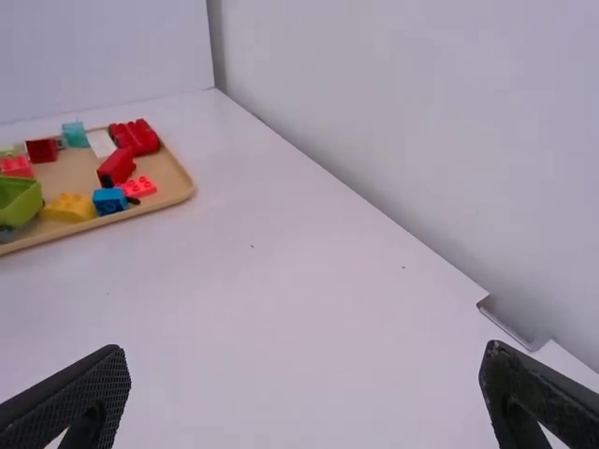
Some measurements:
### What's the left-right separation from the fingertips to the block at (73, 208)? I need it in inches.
Left by 10.7 in.

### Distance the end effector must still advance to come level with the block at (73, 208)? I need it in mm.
329 mm.

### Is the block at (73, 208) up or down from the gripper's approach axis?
Down.

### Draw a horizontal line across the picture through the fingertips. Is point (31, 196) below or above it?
Above.

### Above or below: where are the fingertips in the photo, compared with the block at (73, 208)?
Below.

